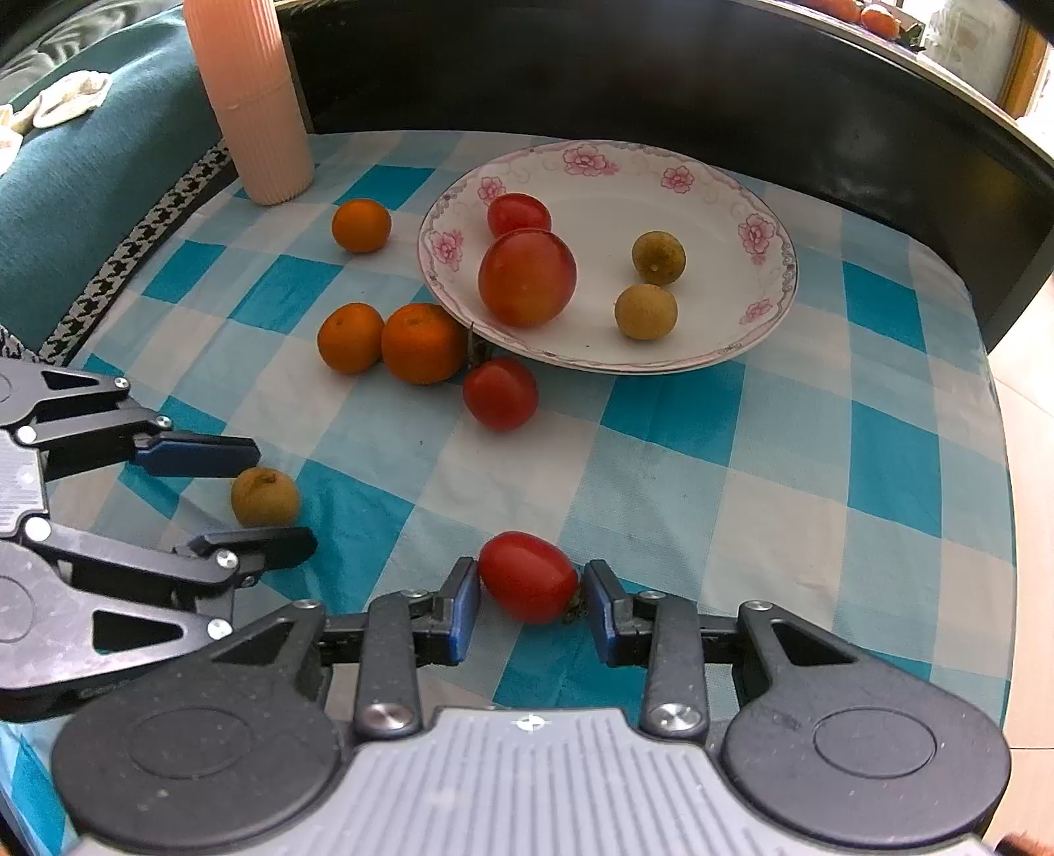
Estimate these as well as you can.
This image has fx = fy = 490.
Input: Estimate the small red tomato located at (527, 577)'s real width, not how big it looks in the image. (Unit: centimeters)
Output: It's about 3.0 centimeters across.
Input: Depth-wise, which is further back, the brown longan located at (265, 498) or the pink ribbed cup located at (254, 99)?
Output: I think the pink ribbed cup.
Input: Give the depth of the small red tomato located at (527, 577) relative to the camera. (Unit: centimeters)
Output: About 13.1 centimeters from the camera.
